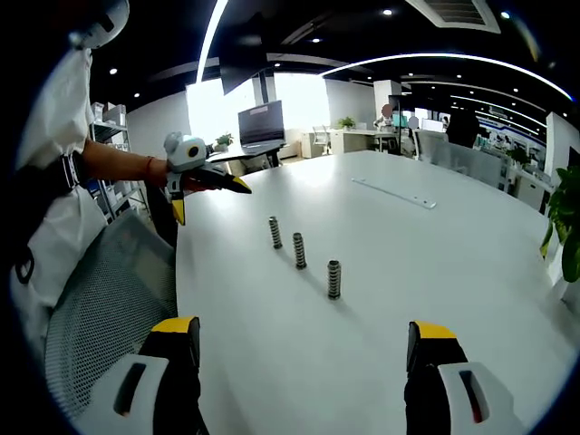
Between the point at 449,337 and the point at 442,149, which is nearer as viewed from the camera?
the point at 449,337

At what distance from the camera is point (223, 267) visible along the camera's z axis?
1.013ft

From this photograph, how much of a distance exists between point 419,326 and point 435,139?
80.53 inches

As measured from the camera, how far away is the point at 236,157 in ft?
2.709

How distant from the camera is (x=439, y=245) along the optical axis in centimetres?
29.0

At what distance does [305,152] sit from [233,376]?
4.801 m

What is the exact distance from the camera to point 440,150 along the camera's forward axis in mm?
786

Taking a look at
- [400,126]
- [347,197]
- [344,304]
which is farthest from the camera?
[400,126]

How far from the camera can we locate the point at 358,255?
30.3 centimetres

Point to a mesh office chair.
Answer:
(99, 298)

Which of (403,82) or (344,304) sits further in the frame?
(403,82)

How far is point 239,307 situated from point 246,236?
180 mm

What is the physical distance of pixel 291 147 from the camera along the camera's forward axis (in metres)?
4.494

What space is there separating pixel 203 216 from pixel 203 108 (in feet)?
13.258

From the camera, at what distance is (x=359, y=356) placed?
16.3 centimetres

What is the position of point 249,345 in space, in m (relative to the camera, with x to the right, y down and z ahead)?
(-0.056, 0.130, 0.186)

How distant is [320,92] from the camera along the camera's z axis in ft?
13.536

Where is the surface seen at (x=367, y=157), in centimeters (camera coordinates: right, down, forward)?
(38.1, -41.5, 96.7)
